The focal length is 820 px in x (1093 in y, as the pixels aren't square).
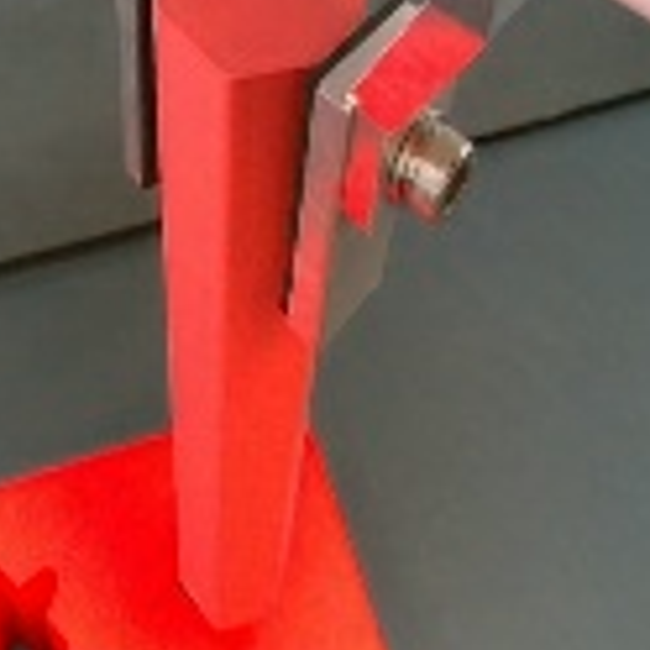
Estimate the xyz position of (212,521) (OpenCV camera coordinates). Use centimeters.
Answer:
(-2.7, 3.5, 19.4)

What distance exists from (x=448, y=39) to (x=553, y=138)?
37.1cm

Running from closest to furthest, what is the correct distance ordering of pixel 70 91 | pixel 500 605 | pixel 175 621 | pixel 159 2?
pixel 159 2 < pixel 175 621 < pixel 500 605 < pixel 70 91

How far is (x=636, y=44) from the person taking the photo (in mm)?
492

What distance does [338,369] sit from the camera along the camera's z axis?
380 mm

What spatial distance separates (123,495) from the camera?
280 mm

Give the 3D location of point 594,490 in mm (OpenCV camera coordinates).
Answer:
(113, 53, 367)

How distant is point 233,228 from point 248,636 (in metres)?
0.157

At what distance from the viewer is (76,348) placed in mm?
367

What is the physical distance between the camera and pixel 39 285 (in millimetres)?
382

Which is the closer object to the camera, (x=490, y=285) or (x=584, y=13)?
(x=490, y=285)

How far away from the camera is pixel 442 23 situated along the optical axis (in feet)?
0.397

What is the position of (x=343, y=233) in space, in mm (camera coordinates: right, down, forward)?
(2, -10, 129)

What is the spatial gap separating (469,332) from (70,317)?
0.614ft

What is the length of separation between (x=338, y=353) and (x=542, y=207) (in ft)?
0.437

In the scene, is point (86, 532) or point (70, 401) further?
point (70, 401)

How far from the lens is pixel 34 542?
267 mm

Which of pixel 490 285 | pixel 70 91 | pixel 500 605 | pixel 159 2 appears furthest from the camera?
pixel 490 285

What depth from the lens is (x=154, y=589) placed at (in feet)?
0.869

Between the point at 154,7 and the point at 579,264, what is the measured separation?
1.121 ft

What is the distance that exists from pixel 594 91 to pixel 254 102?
40.1 centimetres

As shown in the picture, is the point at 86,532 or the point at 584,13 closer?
the point at 86,532

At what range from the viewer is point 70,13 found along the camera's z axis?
0.374 metres
